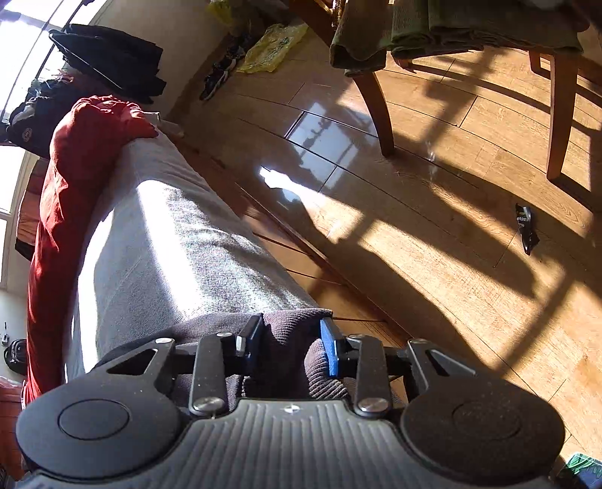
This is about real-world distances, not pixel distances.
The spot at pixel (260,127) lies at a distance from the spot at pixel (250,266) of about thirty-eight inches.
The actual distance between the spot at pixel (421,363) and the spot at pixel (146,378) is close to three inches.
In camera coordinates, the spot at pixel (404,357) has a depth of three inches.
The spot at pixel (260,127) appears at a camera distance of forty-two inches.
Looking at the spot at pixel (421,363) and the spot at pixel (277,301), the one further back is the spot at pixel (277,301).
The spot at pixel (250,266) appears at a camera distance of ten inches.
